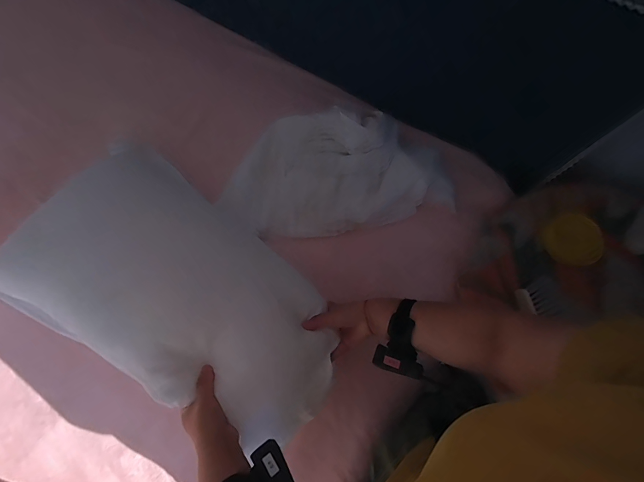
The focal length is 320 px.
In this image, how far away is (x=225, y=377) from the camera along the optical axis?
488 millimetres

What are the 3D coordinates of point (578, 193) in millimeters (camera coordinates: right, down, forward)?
(580, -107, 721)

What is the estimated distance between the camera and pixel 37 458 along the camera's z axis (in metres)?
0.607

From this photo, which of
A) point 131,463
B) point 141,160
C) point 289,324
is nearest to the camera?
point 289,324

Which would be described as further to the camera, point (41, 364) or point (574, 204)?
point (574, 204)

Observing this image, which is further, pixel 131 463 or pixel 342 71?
pixel 342 71

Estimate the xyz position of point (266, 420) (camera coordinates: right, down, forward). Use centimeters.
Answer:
(-8.2, 26.6, 47.1)

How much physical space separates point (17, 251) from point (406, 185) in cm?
75.4

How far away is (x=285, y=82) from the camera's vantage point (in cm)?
86.0

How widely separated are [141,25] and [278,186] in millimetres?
625

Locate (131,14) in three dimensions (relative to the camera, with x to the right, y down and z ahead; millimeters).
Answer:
(-518, -619, 868)

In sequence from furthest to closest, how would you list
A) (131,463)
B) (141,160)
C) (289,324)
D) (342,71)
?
1. (342,71)
2. (141,160)
3. (131,463)
4. (289,324)

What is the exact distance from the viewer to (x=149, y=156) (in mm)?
711

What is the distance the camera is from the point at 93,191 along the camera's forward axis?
2.169 feet

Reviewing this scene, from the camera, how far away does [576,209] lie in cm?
72.7

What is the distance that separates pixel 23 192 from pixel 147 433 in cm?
62.7

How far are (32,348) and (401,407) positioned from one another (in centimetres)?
75.1

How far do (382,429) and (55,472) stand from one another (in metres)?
0.626

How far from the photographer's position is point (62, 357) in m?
0.639

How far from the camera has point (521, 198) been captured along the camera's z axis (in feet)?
2.471

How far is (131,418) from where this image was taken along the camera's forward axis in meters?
0.630

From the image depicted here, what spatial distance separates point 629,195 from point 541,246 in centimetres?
22.3

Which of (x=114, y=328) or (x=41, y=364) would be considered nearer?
(x=114, y=328)
